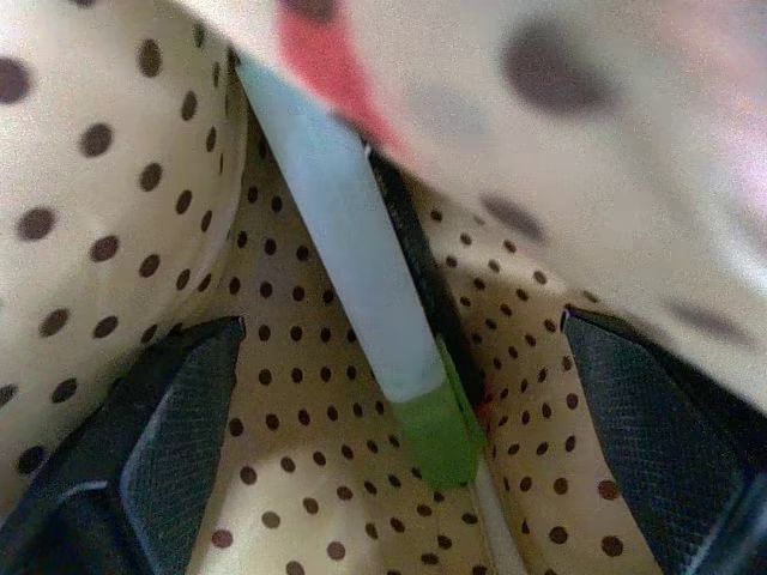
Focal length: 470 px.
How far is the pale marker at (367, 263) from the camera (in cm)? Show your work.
Real span ≈ 1.7 cm
Edge pixels: (331, 280), (400, 249)
Span in the image = √((400 − 331)² + (280 − 249)²) = 76 px
Distance = focal length × real span ÷ span in the image = 470 × 1.7 ÷ 76 = 10.5 cm
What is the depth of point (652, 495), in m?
0.073
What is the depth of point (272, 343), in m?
0.119
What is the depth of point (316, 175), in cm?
9.0
